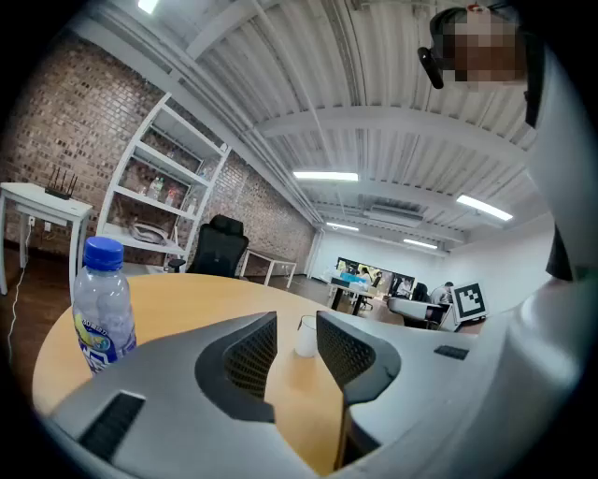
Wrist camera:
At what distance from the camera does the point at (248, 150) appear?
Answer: About 2.38 m
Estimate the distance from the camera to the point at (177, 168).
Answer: About 1.04 m
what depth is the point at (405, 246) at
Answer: About 4.30 m
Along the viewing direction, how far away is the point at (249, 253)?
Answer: About 3.01 m
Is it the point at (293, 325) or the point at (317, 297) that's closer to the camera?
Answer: The point at (293, 325)
